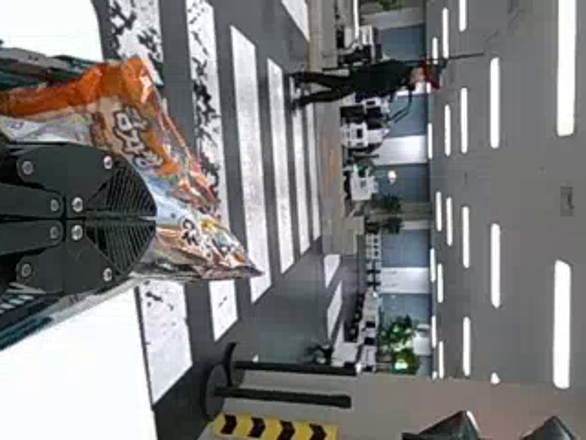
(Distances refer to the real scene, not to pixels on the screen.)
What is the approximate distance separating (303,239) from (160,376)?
136.78 inches

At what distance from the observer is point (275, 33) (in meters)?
4.273

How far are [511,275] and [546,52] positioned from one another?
275.7cm

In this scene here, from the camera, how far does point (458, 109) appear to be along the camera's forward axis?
8673 mm

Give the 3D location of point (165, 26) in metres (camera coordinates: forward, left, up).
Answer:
(2.137, 0.699, 1.060)

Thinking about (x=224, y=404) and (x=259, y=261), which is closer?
(x=224, y=404)

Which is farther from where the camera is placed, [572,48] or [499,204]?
[499,204]

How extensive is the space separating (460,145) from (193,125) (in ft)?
24.989

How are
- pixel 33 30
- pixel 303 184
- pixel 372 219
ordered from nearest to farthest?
pixel 33 30
pixel 303 184
pixel 372 219

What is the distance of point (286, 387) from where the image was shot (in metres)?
3.063

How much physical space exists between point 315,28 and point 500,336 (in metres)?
5.444

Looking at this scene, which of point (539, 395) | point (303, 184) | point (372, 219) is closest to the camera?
point (539, 395)

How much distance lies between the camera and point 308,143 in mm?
5884

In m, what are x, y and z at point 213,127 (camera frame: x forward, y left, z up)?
(2.683, 0.544, 0.630)

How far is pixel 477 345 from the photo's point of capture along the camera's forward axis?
7.498m

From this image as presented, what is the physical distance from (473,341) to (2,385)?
27.915 ft

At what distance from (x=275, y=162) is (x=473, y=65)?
16.327ft

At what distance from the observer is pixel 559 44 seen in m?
3.611

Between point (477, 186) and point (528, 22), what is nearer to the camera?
point (528, 22)

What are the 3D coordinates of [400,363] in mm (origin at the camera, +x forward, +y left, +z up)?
(9747, -2597, -3510)

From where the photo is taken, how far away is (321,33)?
637.1 centimetres

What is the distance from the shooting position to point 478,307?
7.250m

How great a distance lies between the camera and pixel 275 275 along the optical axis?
4.033m
